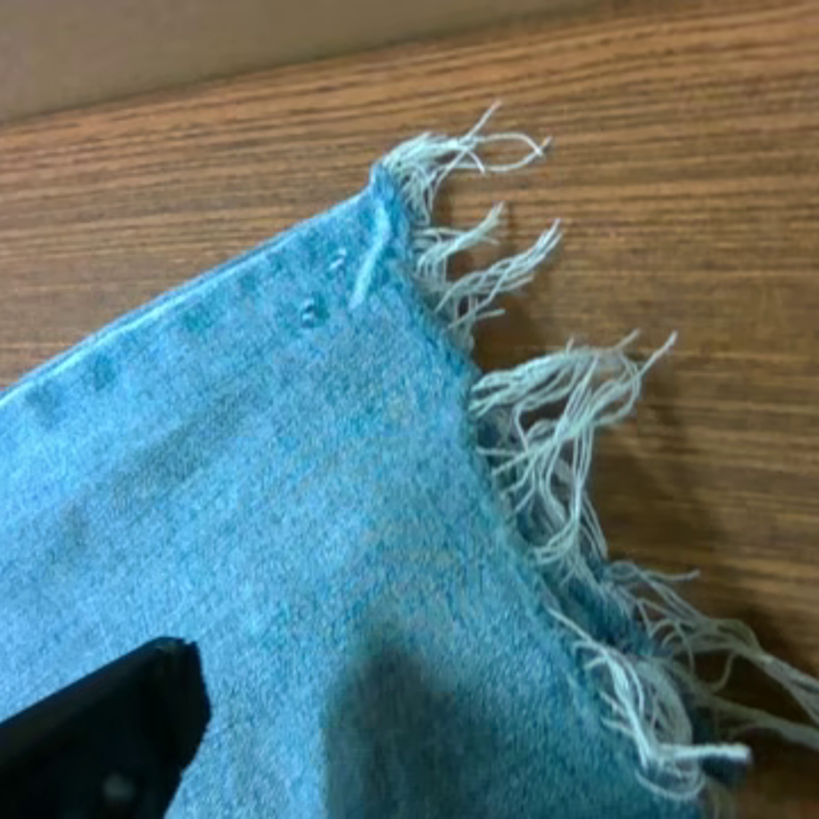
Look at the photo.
Cutting the photo along a vertical line between the denim at pixel [221, 487] and the fraying at pixel [540, 406], which half, left or right, would the denim at pixel [221, 487] end up in?
=> Left.
Packing a shelf left to right in the order shown in the photo, does the denim at pixel [221, 487] go in before or after the fraying at pixel [540, 406]?
=> Before.
